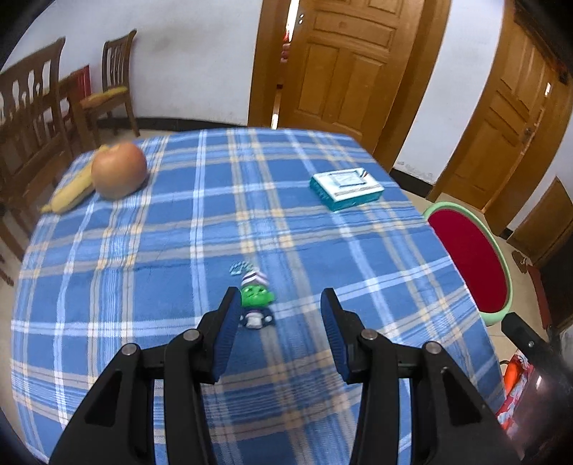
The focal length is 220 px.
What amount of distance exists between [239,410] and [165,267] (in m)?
0.129

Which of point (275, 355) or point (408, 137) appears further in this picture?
point (408, 137)

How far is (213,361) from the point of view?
0.067 metres

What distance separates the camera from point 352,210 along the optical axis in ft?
0.838

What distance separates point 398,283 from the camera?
196mm

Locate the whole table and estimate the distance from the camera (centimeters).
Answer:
(143, 286), 15.4 centimeters

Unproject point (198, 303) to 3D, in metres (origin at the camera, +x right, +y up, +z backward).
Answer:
(-0.066, -0.052, -0.157)

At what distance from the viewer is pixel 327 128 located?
4.757ft

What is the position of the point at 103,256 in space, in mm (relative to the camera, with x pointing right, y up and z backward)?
(-176, -19, -160)

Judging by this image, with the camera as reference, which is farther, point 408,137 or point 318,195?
point 408,137

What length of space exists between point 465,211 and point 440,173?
1143mm

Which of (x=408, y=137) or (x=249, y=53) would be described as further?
(x=408, y=137)

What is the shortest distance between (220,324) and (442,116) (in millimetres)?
1448

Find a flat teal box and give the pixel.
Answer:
(346,188)

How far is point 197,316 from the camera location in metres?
0.151

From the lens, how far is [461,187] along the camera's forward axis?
138.9cm

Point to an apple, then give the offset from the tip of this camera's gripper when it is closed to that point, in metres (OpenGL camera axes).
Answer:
(119, 174), offset (-0.176, 0.102, -0.050)

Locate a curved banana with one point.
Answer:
(70, 197)

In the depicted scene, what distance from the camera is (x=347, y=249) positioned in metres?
0.214

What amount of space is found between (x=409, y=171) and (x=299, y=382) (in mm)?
1481

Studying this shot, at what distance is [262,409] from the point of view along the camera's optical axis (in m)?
0.115
